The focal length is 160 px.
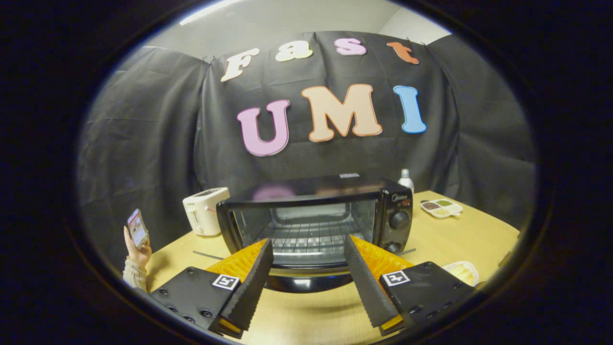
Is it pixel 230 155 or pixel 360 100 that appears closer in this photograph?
pixel 360 100

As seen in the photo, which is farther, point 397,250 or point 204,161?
point 204,161

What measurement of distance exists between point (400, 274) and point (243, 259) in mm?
109

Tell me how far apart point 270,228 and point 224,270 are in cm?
33.9

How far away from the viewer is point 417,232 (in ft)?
1.204

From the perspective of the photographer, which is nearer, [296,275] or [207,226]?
[296,275]

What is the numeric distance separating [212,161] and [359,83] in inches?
37.63

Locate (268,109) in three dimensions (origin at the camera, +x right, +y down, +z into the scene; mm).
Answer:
(-213, -413, 719)

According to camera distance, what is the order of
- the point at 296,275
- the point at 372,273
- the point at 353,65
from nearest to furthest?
the point at 372,273 → the point at 296,275 → the point at 353,65

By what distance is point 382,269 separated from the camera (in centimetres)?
7.9

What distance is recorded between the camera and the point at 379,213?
0.752ft

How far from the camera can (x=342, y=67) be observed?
63.2 centimetres

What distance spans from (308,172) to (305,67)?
681 mm

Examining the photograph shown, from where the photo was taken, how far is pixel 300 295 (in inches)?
8.29

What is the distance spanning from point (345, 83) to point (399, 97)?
29.7cm

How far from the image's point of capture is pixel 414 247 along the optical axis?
0.303 meters

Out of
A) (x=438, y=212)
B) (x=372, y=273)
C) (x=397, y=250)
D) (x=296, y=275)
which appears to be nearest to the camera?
(x=372, y=273)

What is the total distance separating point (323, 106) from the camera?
679 millimetres

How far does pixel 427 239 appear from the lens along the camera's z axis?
0.315 metres

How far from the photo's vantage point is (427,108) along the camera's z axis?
0.610m

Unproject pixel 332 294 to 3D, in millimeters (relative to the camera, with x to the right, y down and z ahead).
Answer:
(40, 245, 208)

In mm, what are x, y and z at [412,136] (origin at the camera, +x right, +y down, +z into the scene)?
(530, -249, 661)

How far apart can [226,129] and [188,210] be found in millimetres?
571
